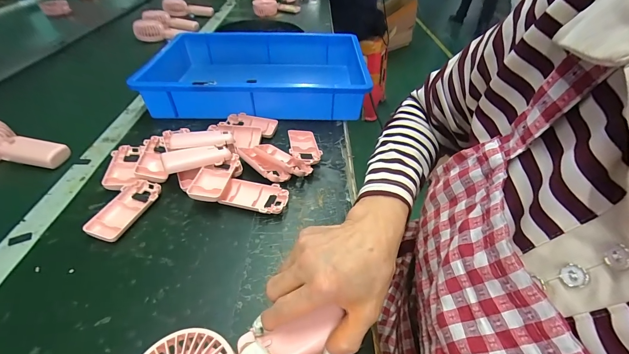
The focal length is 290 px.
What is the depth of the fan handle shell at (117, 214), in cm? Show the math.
Endpoints: (94, 237), (152, 182)
True size ≈ 10.7 cm
Apparent size = √((152 - 94)² + (237 - 182)²) = 80 px
Depth = focal length × true size / apparent size = 290 × 10.7 / 80 = 38.8 cm
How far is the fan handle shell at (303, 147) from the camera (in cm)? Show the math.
Endpoints: (307, 130), (307, 164)
True size ≈ 5.7 cm
Apparent size = 164 - 130 = 34 px
Depth = focal length × true size / apparent size = 290 × 5.7 / 34 = 48.6 cm
